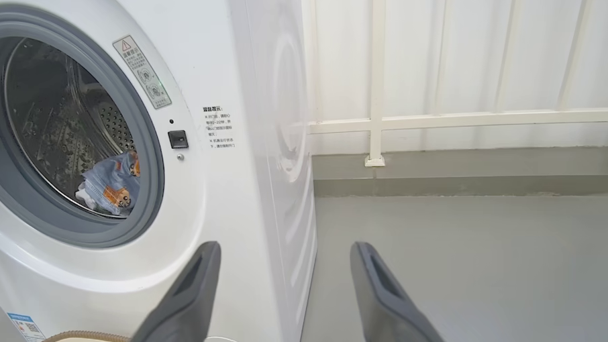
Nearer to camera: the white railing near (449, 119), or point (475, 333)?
point (475, 333)
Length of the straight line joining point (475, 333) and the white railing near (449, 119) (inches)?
26.8
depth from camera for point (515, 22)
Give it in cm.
100.4
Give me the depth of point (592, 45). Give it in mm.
1014
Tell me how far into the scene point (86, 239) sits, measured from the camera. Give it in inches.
18.5
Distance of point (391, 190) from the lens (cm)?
110.6
